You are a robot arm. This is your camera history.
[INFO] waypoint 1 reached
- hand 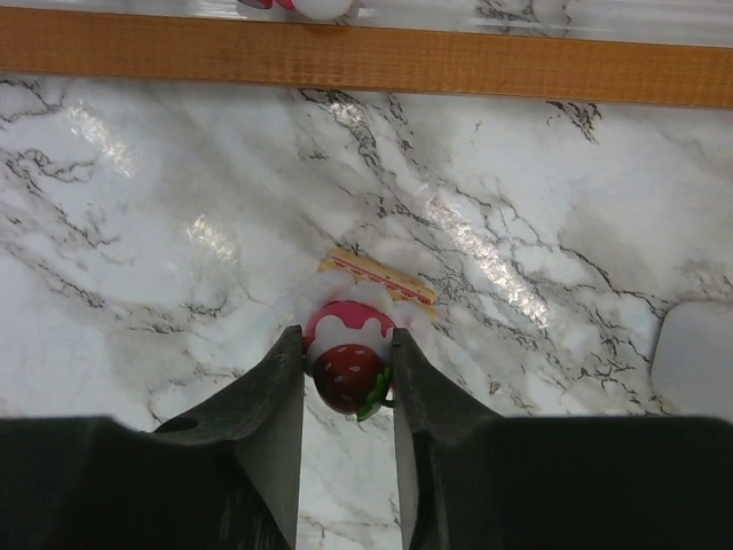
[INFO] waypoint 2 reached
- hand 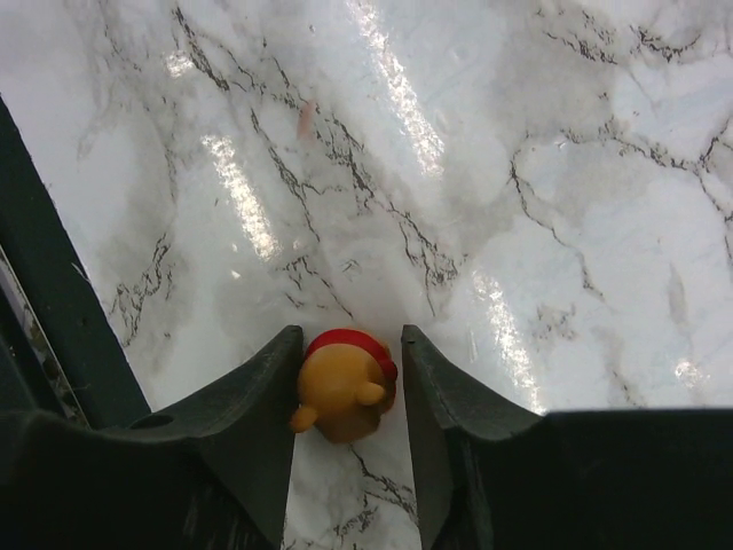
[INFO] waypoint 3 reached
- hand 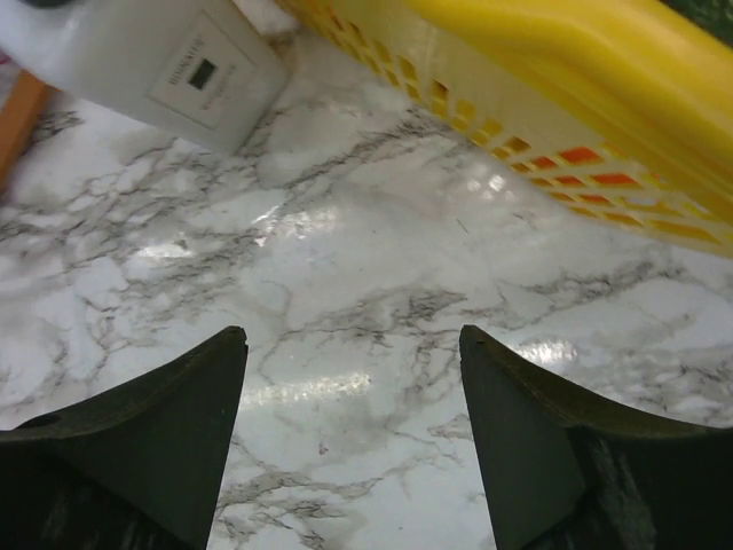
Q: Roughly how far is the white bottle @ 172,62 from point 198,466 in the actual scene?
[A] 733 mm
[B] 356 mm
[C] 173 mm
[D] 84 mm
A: [C]
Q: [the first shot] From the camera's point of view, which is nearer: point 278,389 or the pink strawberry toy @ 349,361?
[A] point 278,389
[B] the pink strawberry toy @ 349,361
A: [A]
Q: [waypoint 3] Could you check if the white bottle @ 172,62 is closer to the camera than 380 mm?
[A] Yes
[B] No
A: [A]
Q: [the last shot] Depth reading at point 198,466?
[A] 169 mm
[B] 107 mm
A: [B]
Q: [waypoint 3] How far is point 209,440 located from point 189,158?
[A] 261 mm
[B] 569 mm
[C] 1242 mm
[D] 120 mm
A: [A]
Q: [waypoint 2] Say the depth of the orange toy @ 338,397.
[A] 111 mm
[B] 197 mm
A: [A]
